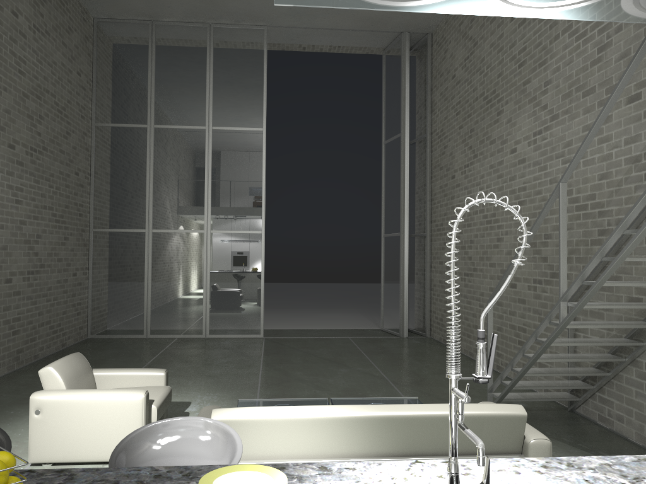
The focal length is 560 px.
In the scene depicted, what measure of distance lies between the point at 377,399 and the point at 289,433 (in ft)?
7.10

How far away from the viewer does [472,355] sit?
8635mm

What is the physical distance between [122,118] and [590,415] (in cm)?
907

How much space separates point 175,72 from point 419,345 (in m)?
6.82

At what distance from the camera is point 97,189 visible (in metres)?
10.4

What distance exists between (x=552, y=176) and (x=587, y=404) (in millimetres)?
2441

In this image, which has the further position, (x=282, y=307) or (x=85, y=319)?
(x=282, y=307)

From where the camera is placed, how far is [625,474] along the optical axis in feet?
4.98

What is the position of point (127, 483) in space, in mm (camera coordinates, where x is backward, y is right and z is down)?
(-1428, -498, 618)

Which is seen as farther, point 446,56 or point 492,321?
point 446,56

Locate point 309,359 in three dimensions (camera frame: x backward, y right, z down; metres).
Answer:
(-8.46, -0.21, 1.78)

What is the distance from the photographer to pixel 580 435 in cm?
496

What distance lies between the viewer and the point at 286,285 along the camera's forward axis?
29802 millimetres

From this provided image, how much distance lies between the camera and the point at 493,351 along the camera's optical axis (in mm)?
1294

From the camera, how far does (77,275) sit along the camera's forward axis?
9792 millimetres

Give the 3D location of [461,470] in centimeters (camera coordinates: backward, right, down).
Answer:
(-154, 38, 63)

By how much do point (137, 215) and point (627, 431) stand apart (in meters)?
8.59

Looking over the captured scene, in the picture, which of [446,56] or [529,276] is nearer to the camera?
[529,276]

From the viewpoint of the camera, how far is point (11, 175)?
287 inches

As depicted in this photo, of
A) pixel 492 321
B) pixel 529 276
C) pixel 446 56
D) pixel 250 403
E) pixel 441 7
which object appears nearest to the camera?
pixel 441 7

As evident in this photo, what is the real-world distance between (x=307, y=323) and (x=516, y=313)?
6555mm

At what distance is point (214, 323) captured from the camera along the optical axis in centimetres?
1056

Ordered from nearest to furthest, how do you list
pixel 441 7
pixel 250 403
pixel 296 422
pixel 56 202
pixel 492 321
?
pixel 441 7 → pixel 296 422 → pixel 250 403 → pixel 492 321 → pixel 56 202
